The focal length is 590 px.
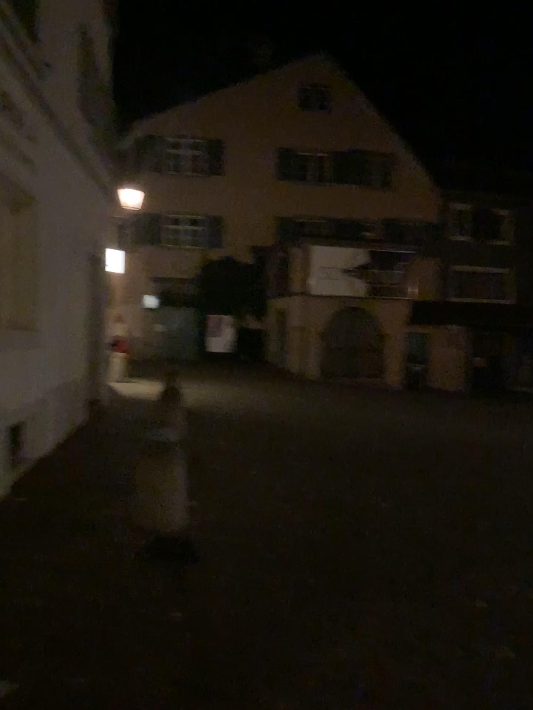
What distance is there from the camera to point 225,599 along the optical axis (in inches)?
132

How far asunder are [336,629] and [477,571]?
4.64 ft

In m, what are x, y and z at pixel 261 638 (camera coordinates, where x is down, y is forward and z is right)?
(1.47, 2.98, -0.02)

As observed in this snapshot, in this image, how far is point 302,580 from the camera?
3.70 m

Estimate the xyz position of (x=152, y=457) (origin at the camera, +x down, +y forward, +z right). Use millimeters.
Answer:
(822, 4395, -838)

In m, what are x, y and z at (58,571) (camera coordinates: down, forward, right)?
(1.33, 3.51, -1.23)

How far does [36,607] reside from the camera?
10.1 feet

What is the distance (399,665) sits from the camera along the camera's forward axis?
2.87 meters

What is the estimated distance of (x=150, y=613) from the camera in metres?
3.11

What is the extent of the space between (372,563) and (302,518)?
2.73ft

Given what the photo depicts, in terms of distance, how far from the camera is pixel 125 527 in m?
4.30

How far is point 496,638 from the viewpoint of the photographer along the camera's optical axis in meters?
3.21

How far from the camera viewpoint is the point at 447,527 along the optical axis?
4828 mm

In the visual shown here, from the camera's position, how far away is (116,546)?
12.9 ft
